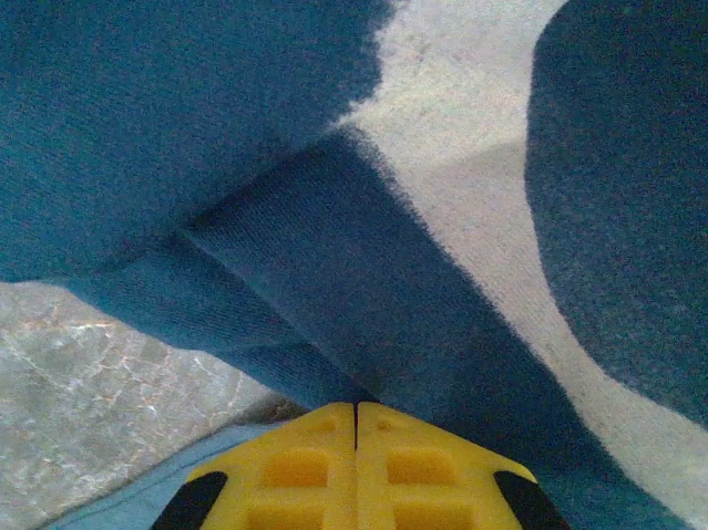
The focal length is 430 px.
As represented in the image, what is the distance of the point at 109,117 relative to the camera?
6.5 cm

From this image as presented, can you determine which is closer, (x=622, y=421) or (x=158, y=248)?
(x=622, y=421)

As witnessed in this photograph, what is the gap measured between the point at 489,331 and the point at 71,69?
7.7 cm

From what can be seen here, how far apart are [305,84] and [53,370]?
0.146 meters

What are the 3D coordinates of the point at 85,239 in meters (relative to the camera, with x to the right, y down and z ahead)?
(-0.045, -0.004, 0.073)

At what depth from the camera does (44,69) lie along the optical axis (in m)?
0.065

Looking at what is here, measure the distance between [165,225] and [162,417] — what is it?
9.9cm

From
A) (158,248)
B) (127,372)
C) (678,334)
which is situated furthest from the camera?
(127,372)

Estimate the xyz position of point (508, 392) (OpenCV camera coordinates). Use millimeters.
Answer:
(27, 22, 76)

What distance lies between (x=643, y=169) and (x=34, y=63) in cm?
9.1

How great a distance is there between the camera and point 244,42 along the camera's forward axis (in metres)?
0.062

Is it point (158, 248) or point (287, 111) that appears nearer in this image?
point (287, 111)

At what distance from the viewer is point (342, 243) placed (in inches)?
2.86

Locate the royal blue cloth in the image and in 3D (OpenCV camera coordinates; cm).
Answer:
(331, 276), at (-0.4, 0.2, 7.4)

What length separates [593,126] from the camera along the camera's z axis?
61mm

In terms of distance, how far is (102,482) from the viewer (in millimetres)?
160

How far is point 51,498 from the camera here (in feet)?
0.553

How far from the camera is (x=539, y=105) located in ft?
0.204
